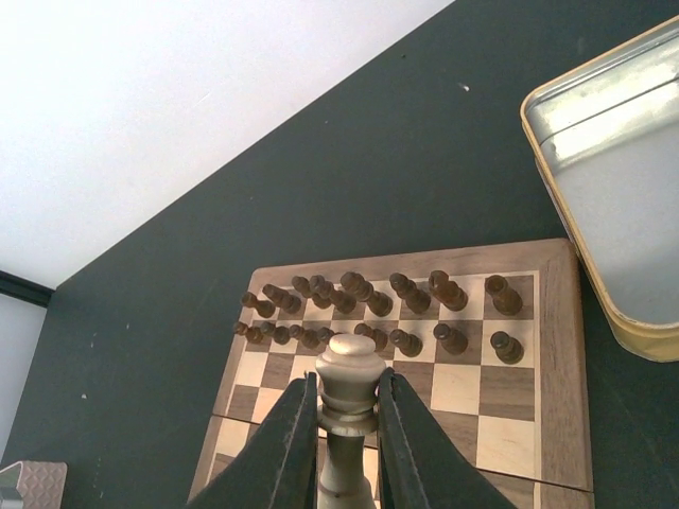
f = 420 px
Between the surface at (325, 195) and the surface at (370, 259), the lens is nearest to the surface at (370, 259).
The distance between the lens and the surface at (308, 207) is 18.1 inches.
From the look of it, the surface at (476, 159) is 14.1 inches from the camera.
From the lens, the surface at (452, 72) is about 16.8 inches away.
The picture puts the surface at (81, 398) at a depth of 22.0 inches.
The camera is separated from the surface at (361, 146) by 17.9 inches.
From the surface at (476, 159) to the surface at (370, 259) it is 5.0 inches.
The estimated distance from the surface at (325, 195) to the surface at (452, 72) is 7.2 inches.
